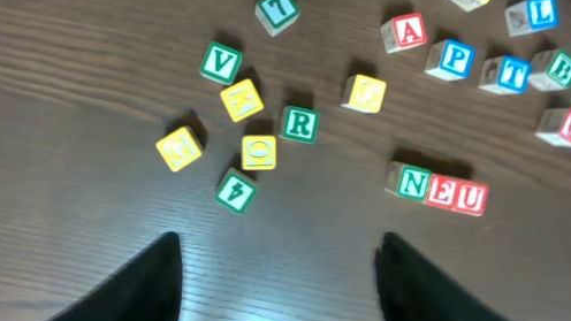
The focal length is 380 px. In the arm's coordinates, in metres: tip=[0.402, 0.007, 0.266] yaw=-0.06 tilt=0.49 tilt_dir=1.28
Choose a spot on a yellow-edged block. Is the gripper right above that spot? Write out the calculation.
Yellow-edged block: pixel (257, 144)
Spot straight below the gripper: (242, 165)
Error right in the picture ≈ 0.014 m
Error up in the picture ≈ 0.018 m
Picture right, in the arm's axes = (cos(yaw), sin(yaw)) = (cos(-0.06), sin(-0.06)) = (0.998, -0.060)
Picture up, in the arm's axes = (-sin(yaw), cos(yaw)) = (0.060, 0.998)
Move = error right × picture right + error up × picture up = 0.014 × (0.998, -0.060) + 0.018 × (0.060, 0.998) = (0.015, 0.017) m
Goal = tip + move = (0.402, 0.007) + (0.015, 0.017) = (0.417, 0.024) m
Distance to move = √(0.015² + 0.017²) = 0.023 m
Lined up (within 0.02 m)? 0.023 ≥ 0.02, so no
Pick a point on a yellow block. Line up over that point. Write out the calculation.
Yellow block: pixel (242, 101)
Spot straight below the gripper: (242, 165)
Error right in the picture ≈ 0.000 m
Error up in the picture ≈ 0.056 m
Picture right, in the arm's axes = (cos(yaw), sin(yaw)) = (cos(-0.06), sin(-0.06)) = (0.998, -0.060)
Picture up, in the arm's axes = (-sin(yaw), cos(yaw)) = (0.060, 0.998)
Move = error right × picture right + error up × picture up = 0.000 × (0.998, -0.060) + 0.056 × (0.060, 0.998) = (0.003, 0.056) m
Goal = tip + move = (0.402, 0.007) + (0.003, 0.056) = (0.405, 0.063) m
Distance to move = √(0.003² + 0.056²) = 0.056 m
Lined up before the move (within 0.02 m)? 0.056 ≥ 0.02, so no
